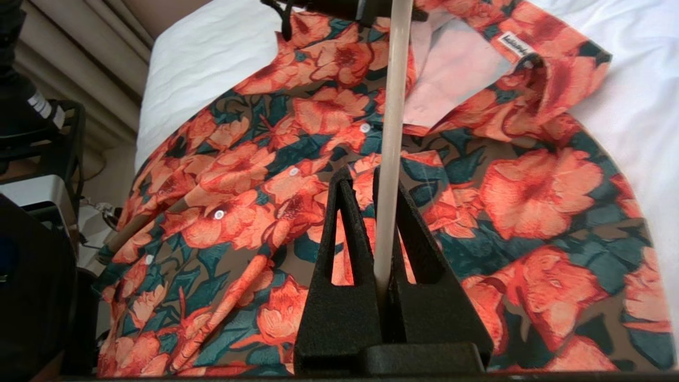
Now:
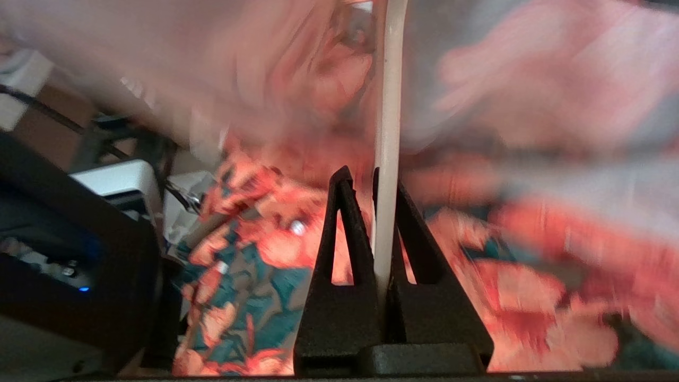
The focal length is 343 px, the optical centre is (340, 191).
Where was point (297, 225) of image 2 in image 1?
[217, 212]
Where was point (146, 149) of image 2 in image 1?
[55, 165]
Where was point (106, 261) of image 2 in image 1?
[23, 265]
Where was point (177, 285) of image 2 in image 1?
[96, 289]
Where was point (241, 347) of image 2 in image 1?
[175, 313]
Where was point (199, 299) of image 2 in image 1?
[124, 294]
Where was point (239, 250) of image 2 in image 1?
[164, 241]
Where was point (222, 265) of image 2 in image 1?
[147, 257]
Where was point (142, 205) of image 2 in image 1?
[57, 215]
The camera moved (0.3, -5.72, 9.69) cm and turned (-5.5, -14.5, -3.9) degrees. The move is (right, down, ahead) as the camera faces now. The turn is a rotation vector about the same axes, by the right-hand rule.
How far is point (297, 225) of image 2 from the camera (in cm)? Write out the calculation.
In image 1: (217, 212)
Lens distortion: small
With the camera's turn undone = (217, 212) rotated by (5.5, 14.5, 3.9) degrees = (309, 174)
Disparity in y = 174 − 225 = -51 px
Pixels from centre = 174 − 191 = -17 px
Depth = (focal length × move down − pixels from centre × move ahead) ÷ disparity = (343 × (-5.72) − (-17) × 9.69) ÷ (-51) = (-1961.96 − (-164.73)) ÷ (-51) = -1797.23 ÷ (-51) = 35.2 cm
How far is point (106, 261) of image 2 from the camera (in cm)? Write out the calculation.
In image 1: (23, 265)
Lens distortion: small
With the camera's turn undone = (23, 265) rotated by (5.5, 14.5, 3.9) degrees = (156, 206)
Disparity in y = 206 − 261 = -55 px
Pixels from centre = 206 − 191 = 15 px
Depth = (focal length × move down − pixels from centre × move ahead) ÷ disparity = (343 × (-5.72) − 15 × 9.69) ÷ (-55) = (-1961.96 − 145.35) ÷ (-55) = -2107.31 ÷ (-55) = 38.3 cm
